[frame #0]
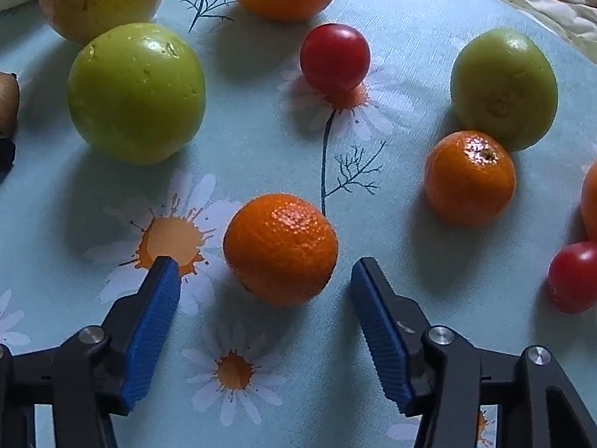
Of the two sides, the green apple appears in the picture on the left.
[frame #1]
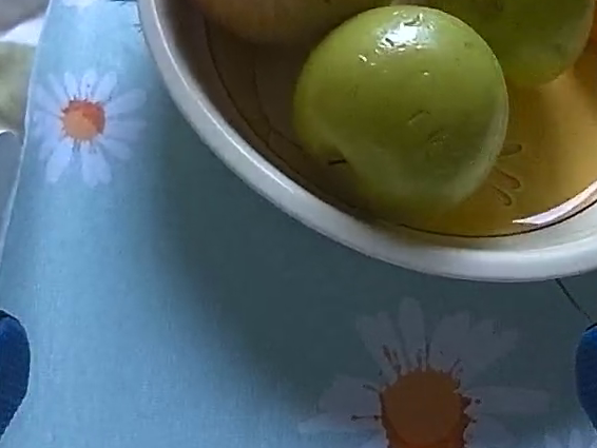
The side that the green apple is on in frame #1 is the right.
